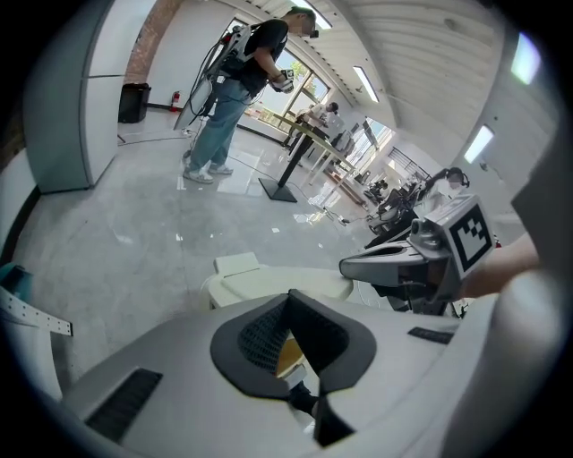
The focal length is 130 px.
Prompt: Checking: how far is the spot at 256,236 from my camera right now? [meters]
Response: 0.91 meters.

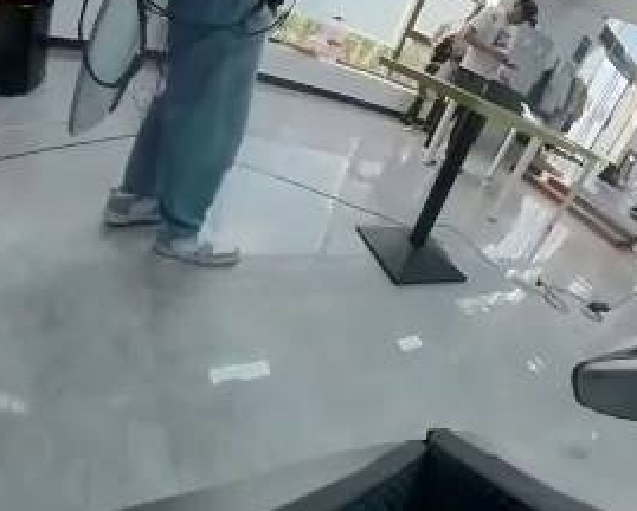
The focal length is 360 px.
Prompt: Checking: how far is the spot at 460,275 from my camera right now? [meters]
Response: 1.44 meters.

